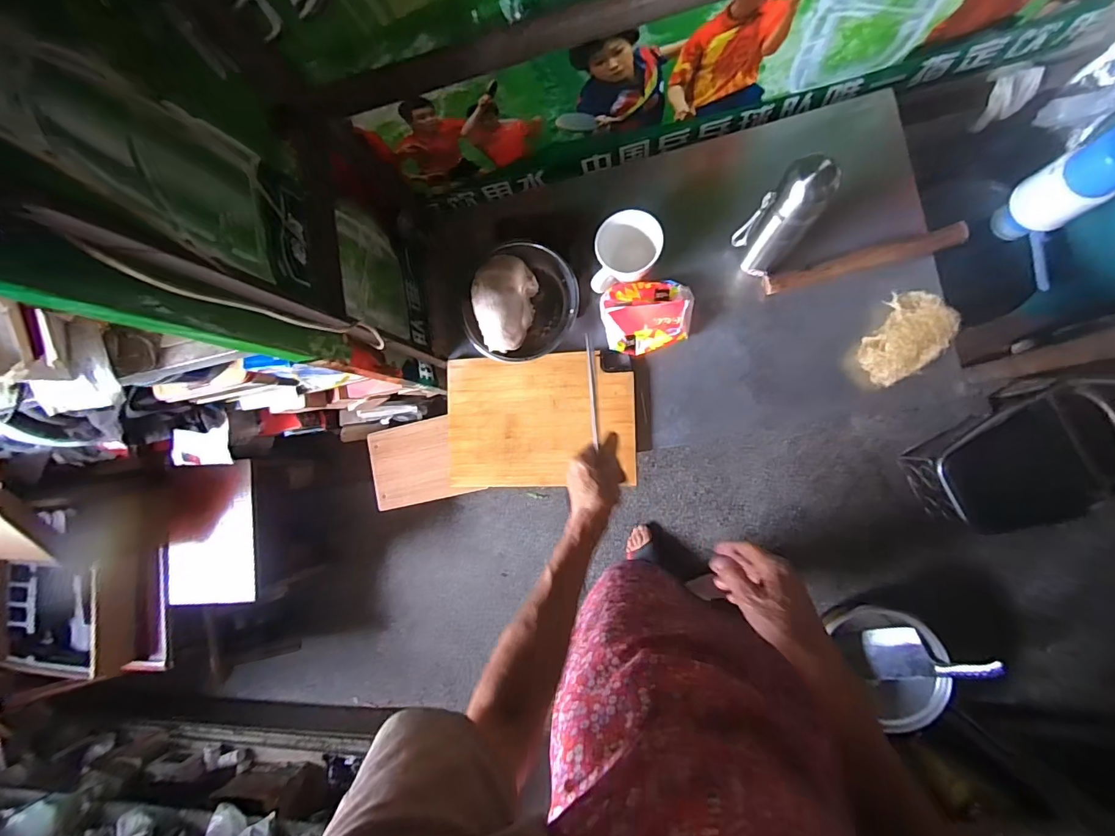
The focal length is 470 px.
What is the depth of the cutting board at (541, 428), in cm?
79.9
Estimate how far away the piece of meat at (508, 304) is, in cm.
78.2
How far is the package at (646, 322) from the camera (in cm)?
75.6
